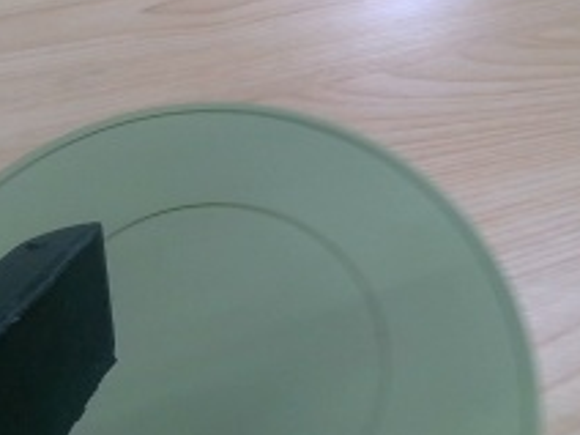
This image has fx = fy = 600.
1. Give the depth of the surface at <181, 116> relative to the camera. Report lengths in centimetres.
18.9 cm
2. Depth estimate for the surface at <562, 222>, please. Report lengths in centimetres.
17.6 cm
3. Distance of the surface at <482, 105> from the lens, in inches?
7.9 in
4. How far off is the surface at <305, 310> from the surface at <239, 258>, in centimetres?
2.3 cm
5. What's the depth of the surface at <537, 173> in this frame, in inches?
7.3 in
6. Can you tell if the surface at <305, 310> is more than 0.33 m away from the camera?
No
